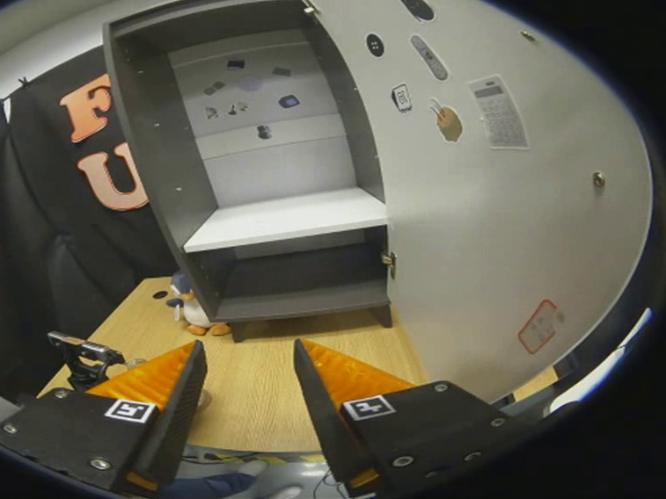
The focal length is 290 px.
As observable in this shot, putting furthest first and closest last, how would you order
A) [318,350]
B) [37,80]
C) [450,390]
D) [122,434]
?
[37,80]
[318,350]
[450,390]
[122,434]

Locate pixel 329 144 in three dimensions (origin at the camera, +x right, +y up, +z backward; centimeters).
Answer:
(0.5, 32.8, -73.7)

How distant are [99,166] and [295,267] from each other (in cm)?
84.9

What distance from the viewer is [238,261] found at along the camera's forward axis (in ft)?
2.72

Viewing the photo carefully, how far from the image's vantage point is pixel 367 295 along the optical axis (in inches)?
24.62

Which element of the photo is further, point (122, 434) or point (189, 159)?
point (189, 159)

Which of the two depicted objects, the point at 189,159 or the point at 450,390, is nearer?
the point at 450,390

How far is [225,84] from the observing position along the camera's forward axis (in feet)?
1.96

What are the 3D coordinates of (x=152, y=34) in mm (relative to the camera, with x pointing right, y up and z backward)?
(-347, 563, -353)

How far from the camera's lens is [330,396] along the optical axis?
0.310 ft

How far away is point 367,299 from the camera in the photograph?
0.61 meters

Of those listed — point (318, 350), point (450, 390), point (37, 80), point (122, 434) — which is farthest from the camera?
point (37, 80)

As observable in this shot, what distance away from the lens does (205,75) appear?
0.57 meters

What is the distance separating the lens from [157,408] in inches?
2.58

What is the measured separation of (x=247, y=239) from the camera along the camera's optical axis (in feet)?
1.71

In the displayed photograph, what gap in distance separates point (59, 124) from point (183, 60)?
0.62 m

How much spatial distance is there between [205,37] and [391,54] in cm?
59.7

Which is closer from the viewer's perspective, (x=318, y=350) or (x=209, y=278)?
(x=318, y=350)

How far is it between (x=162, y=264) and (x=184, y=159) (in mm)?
618

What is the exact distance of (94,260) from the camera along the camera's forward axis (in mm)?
828

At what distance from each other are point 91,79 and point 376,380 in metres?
1.28

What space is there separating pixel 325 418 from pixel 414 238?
1.129ft

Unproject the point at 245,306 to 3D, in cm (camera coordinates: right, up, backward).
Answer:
(-19.9, -15.3, -62.1)
